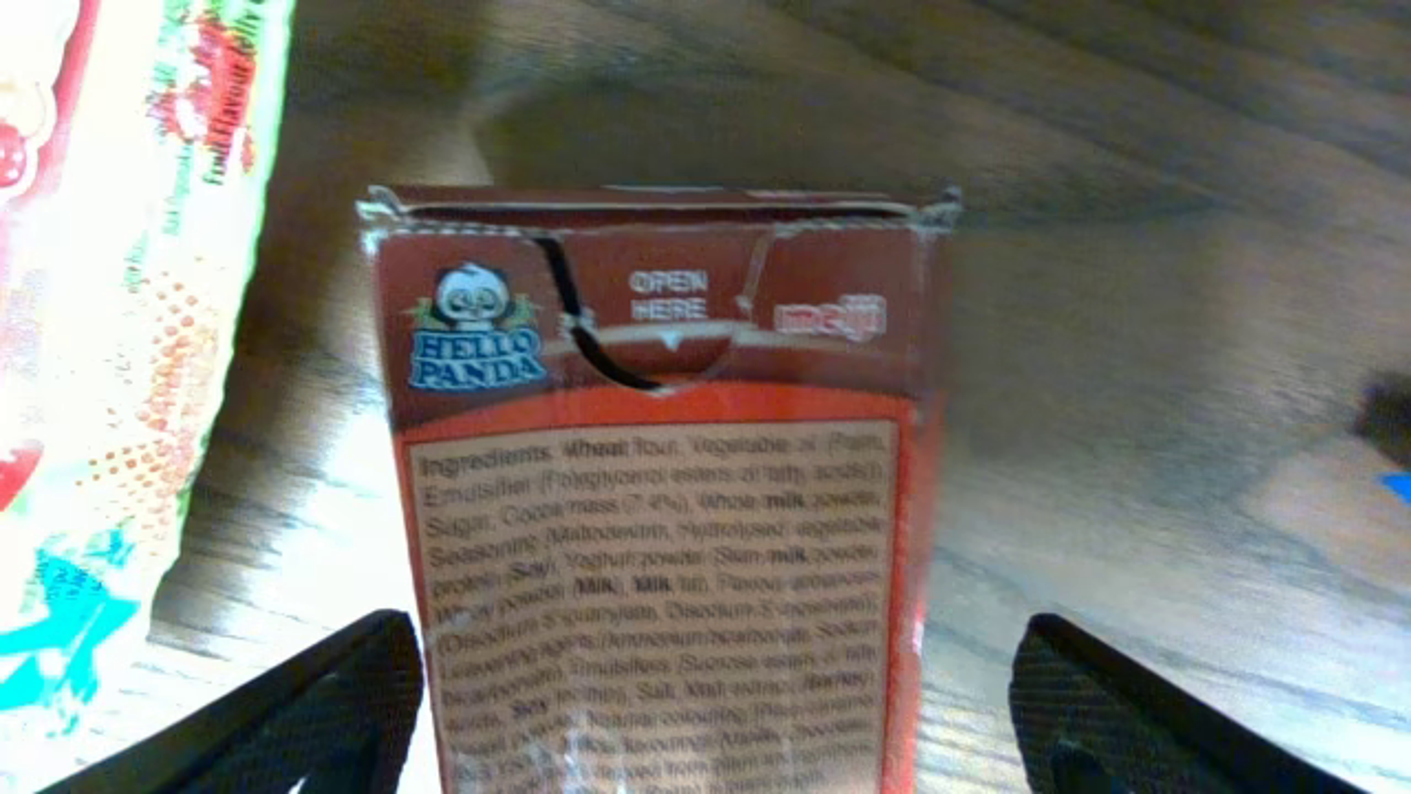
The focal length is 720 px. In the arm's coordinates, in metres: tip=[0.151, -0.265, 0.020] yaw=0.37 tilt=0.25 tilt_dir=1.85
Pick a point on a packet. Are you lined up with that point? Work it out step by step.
Packet: pixel (664, 345)
Spot straight below the gripper: (704, 651)
Error right in the image ≈ -0.005 m
Error up in the image ≈ 0.043 m
Image right, in the arm's axes = (cos(yaw), sin(yaw)) = (cos(0.37), sin(0.37)) = (0.932, 0.362)
Image up, in the arm's axes = (-sin(yaw), cos(yaw)) = (-0.362, 0.932)
Move = error right × image right + error up × image up = -0.005 × (0.932, 0.362) + 0.043 × (-0.362, 0.932) = (-0.020, 0.038) m
New position = tip + move = (0.151, -0.265) + (-0.020, 0.038) = (0.131, -0.227) m
Distance to move = √((-0.020)² + 0.038²) = 0.043 m
Lined up (within 0.02 m)? 0.043 ≥ 0.02, so no
